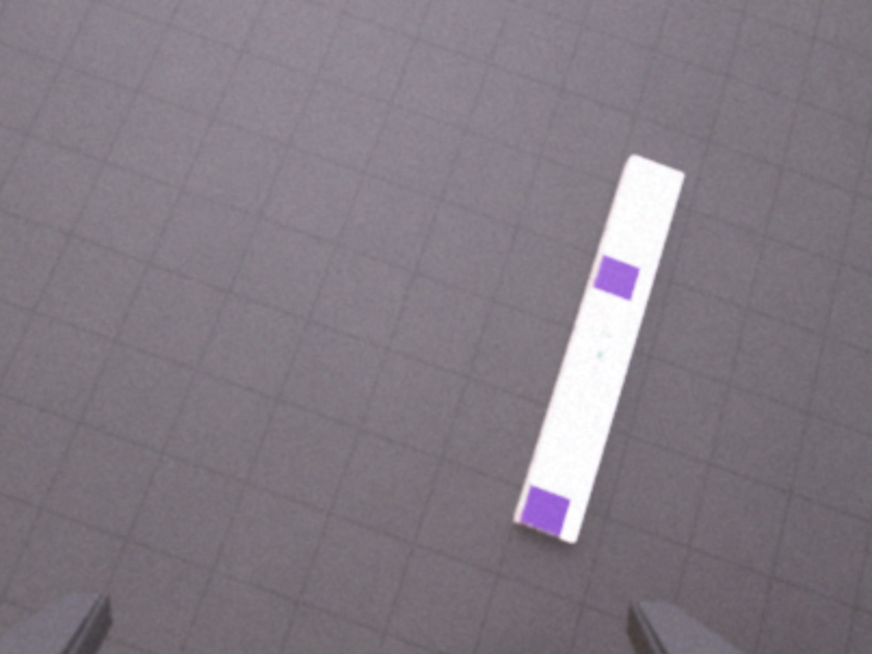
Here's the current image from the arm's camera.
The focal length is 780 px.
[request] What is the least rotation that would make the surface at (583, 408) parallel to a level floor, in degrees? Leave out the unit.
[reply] 0
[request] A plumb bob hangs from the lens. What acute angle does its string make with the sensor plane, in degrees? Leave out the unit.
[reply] 74
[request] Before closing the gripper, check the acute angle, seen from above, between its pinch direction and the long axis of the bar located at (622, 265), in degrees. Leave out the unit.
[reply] 71
